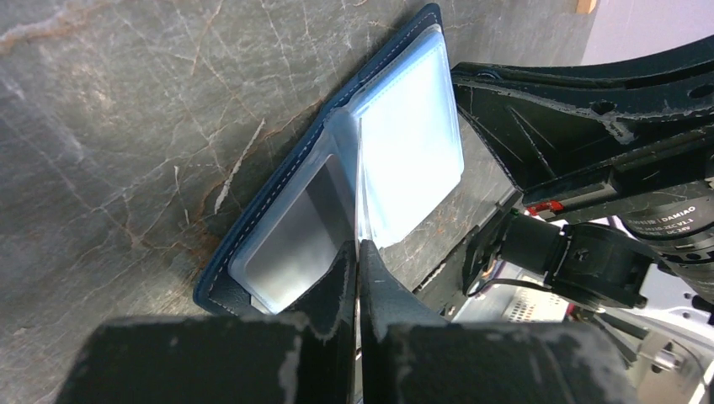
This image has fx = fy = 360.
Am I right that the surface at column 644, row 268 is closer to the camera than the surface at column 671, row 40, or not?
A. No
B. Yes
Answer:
B.
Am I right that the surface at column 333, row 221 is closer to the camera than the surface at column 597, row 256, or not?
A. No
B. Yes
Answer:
B.
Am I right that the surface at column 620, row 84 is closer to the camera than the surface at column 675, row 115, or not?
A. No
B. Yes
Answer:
A.
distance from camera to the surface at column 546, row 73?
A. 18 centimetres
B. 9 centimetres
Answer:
A.
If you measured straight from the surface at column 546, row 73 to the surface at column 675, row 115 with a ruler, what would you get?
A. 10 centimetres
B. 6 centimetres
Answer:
B.
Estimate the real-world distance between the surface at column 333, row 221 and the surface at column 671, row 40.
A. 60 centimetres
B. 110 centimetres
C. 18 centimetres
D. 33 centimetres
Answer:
A.
